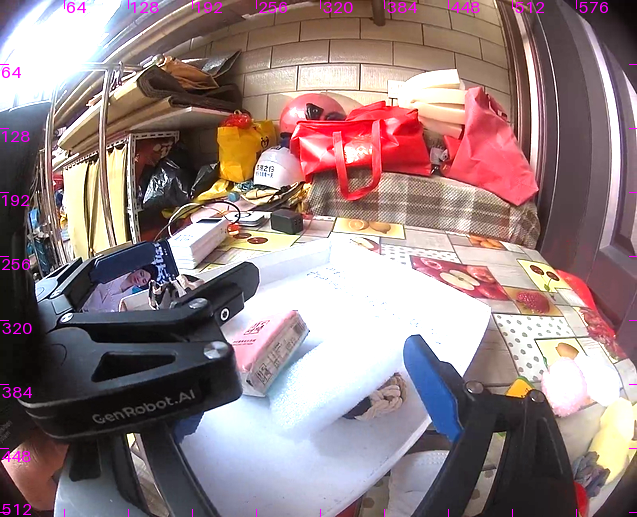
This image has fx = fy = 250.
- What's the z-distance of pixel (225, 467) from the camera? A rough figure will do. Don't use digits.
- One hundred eight millimetres
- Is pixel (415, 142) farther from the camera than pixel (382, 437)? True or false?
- True
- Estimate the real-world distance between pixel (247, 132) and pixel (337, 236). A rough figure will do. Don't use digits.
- Five hundred eighty-two millimetres
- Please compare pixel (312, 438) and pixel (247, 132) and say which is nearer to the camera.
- Pixel (312, 438)
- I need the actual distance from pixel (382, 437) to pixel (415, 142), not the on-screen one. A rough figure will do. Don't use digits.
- Six hundred eighty-five millimetres
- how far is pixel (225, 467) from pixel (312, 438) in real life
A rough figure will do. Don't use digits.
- Sixty-one millimetres
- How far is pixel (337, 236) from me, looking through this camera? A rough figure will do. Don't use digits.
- Four hundred ninety-five millimetres
